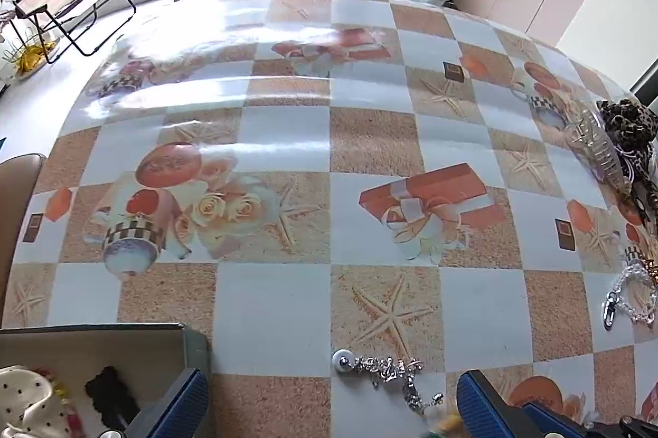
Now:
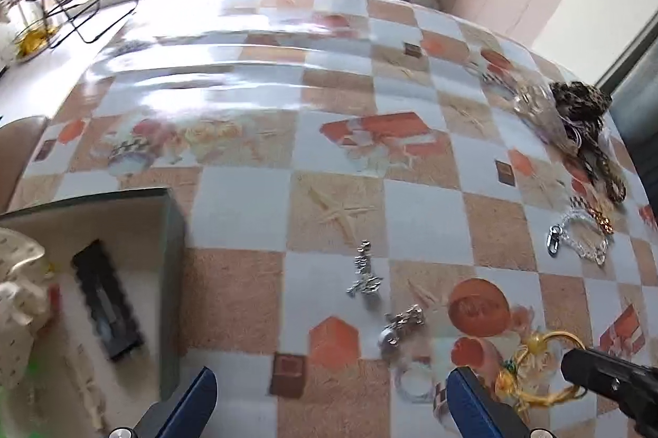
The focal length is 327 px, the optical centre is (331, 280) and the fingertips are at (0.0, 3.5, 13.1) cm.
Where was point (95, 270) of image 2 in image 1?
[115, 403]
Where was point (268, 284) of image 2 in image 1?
[315, 416]
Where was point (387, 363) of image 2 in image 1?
out of view
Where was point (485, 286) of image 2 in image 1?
[541, 383]
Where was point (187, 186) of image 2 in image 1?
[203, 291]
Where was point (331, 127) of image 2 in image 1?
[372, 196]
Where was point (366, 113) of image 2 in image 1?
[411, 171]
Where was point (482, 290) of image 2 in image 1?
[539, 388]
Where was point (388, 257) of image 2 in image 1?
[445, 371]
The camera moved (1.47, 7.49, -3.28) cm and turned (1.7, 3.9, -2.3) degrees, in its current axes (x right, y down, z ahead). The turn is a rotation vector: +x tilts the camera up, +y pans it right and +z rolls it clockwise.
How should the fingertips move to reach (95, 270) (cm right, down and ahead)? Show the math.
In image 1: (115, 403)
Lens distortion: too large to triangulate
Depth ≈ 16.8 cm
Right of the camera ≈ -14.9 cm
Down from the camera ≈ -0.6 cm
Offset = (right, down, depth) − fingertips = (-14.9, -0.6, 16.8) − (0.0, 3.5, 13.1) = (-14.9, -4.1, 3.7) cm
Between the fingers? no
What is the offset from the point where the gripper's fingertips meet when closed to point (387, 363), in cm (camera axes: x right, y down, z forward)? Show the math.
In image 1: out of view, so can't triangulate
Depth ≈ 19.0 cm
Right of the camera ≈ 3.4 cm
Down from the camera ≈ 5.0 cm
Offset = (right, down, depth) − fingertips = (3.4, 5.0, 19.0) − (0.0, 3.5, 13.1) = (3.4, 1.5, 5.9) cm
Between the fingers? no
